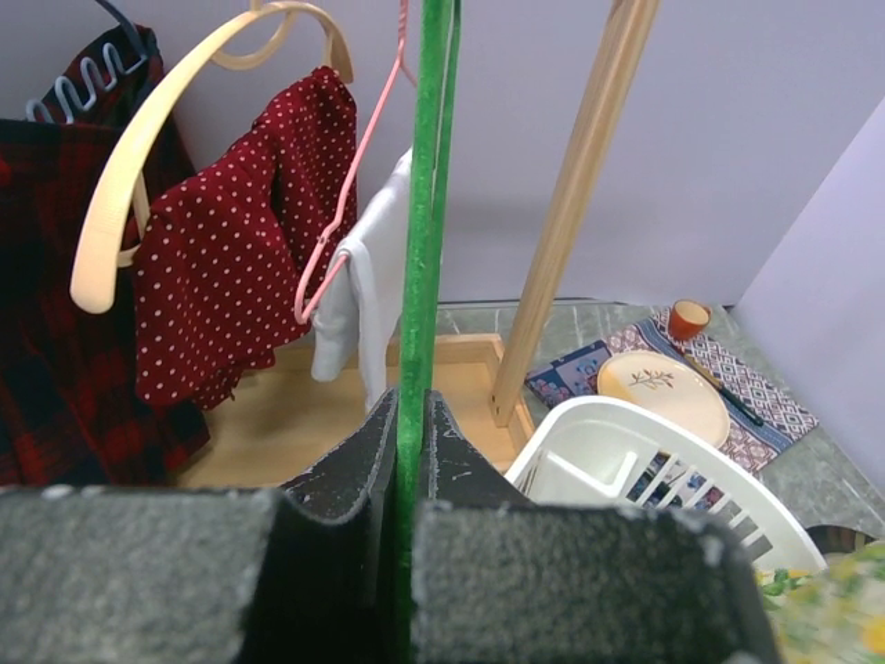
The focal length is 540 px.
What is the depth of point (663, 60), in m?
0.713
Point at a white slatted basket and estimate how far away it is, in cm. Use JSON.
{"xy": [600, 450], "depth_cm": 64.3}
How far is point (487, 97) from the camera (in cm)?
71.1
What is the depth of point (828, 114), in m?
0.816
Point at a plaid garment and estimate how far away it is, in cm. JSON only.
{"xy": [75, 425], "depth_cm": 38.5}
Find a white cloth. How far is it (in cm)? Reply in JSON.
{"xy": [361, 305], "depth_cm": 43.8}
